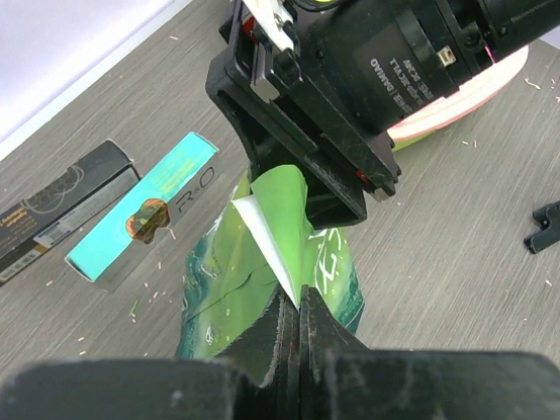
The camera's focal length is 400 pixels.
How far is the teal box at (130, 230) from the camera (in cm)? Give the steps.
Real span ≈ 18.7 cm
Edges: (85, 278), (212, 145)
Span in the image = √((212 - 85)² + (278 - 145)²) = 184 px
Depth = focal length · real span / span in the image = 400 · 18.7 / 184 = 40.7 cm
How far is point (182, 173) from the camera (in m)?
0.421
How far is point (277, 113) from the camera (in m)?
0.152
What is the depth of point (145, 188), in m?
0.412
